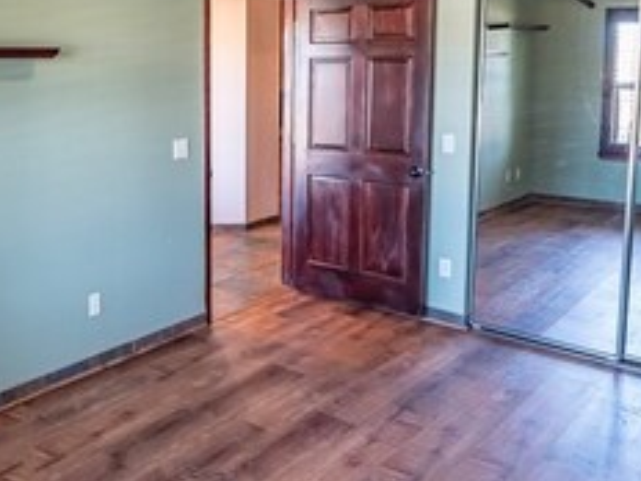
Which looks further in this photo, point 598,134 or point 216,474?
point 598,134

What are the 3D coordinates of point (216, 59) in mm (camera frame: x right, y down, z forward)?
(-1025, -1755, 6680)

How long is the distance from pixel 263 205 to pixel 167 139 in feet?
10.7

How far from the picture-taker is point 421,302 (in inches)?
187

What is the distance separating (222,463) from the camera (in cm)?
300

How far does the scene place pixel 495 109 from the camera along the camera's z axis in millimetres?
4473

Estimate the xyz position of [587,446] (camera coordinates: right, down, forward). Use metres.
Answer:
(1.02, 0.81, 3.42)

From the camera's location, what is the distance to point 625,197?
4119 mm

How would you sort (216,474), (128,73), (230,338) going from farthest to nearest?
1. (230,338)
2. (128,73)
3. (216,474)

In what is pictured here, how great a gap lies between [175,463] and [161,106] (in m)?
1.86

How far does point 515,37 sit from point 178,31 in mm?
1944

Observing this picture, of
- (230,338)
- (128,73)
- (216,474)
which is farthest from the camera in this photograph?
(230,338)

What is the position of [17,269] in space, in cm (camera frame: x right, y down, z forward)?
(-142, 14, 315)

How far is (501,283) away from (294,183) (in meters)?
1.41

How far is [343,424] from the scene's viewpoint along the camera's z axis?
339 cm

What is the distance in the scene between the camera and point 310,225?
5007mm

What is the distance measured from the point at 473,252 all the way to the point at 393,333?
664 mm

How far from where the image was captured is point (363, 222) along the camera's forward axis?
4.81 m

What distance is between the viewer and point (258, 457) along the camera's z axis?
3.07 metres

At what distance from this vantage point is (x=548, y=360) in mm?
4304

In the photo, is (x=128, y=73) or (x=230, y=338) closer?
(x=128, y=73)

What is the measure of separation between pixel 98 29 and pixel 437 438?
7.96ft
